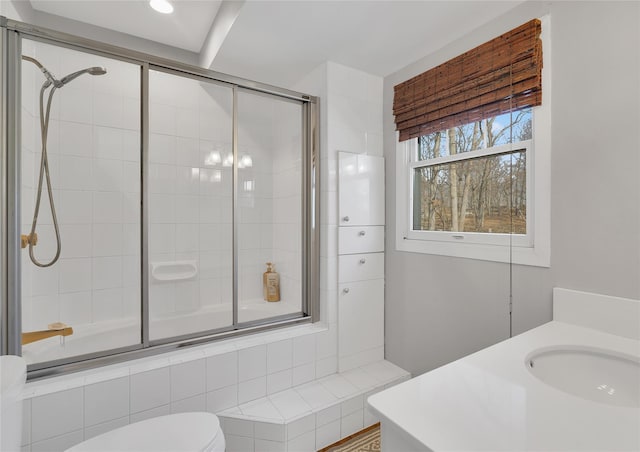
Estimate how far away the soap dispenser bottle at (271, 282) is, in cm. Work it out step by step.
Endpoints: (270, 262), (272, 302)
True size ≈ 33.8 cm
Apparent size = √((272 − 270)² + (302 − 262)²) = 40 px
Focal length ≈ 310 px
Distance from the camera = focal length × true size ÷ apparent size = 310 × 33.8 ÷ 40 = 261.9 cm
